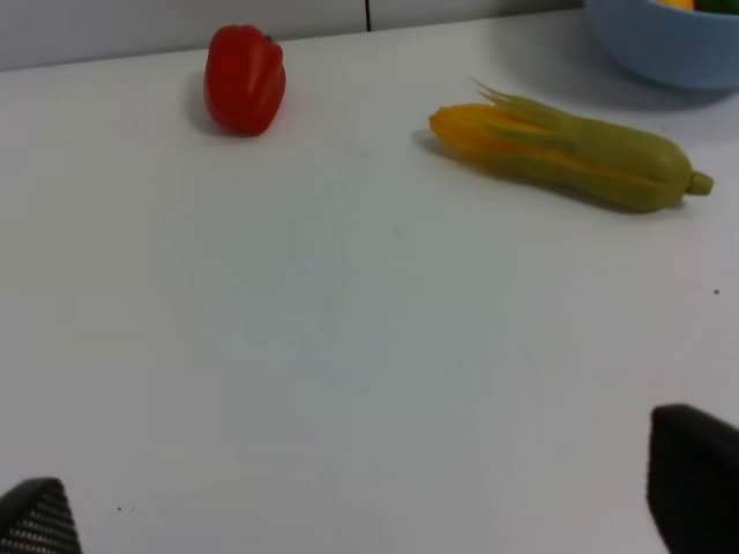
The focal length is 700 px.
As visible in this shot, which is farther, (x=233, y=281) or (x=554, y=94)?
(x=554, y=94)

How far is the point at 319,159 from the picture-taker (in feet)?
1.774

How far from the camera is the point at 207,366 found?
0.427m

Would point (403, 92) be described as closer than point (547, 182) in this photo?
No

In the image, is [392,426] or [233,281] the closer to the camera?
[392,426]

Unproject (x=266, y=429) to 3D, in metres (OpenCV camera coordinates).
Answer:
(-0.063, 0.084, 0.399)

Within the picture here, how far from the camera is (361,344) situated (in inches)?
17.05

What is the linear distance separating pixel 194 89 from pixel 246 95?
0.098 m

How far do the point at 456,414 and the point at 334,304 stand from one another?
10.9cm

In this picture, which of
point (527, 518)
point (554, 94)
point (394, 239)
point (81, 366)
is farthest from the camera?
point (554, 94)

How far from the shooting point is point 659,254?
1.542 feet

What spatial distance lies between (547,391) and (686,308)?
0.110 metres

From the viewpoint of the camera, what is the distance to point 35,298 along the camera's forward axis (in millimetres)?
464

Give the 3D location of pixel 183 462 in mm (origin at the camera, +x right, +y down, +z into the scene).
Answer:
(-106, 100, 389)

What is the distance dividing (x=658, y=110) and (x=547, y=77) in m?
0.093

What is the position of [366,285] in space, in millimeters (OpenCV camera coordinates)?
(-6, 3, 462)

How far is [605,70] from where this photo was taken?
59.7 cm

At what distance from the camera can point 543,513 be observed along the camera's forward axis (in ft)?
1.196

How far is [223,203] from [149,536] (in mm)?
241

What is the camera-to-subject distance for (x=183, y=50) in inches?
25.04

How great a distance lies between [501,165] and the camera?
0.514 meters

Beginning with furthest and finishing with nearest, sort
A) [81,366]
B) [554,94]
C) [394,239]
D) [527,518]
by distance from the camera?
1. [554,94]
2. [394,239]
3. [81,366]
4. [527,518]

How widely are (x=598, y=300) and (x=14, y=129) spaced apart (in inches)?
18.65
